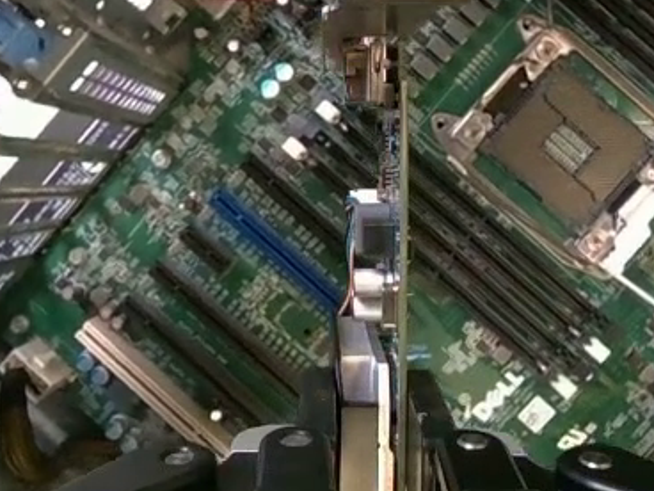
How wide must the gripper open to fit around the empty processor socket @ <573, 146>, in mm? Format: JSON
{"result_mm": 60}

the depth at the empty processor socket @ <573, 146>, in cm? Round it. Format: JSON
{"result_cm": 30}

